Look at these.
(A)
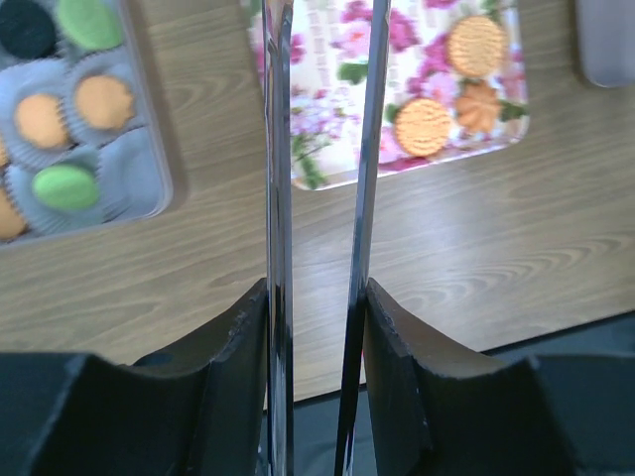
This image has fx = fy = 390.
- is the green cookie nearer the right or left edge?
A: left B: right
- A: left
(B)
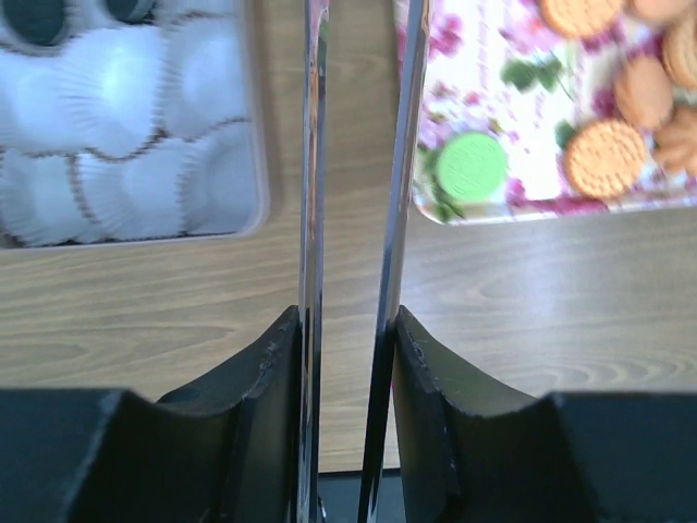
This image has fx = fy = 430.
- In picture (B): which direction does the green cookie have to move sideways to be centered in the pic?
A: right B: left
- B: left
